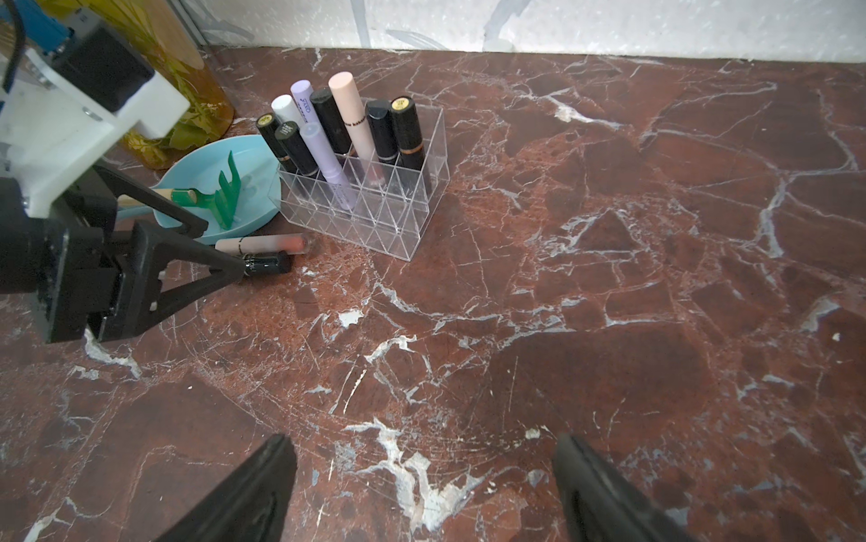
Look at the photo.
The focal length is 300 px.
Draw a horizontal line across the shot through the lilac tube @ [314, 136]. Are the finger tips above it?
nope
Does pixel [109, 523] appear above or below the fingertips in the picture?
below
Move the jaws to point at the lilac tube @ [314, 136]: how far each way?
8.6 cm left, 7.1 cm up
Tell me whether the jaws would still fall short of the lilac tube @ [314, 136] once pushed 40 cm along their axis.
nope
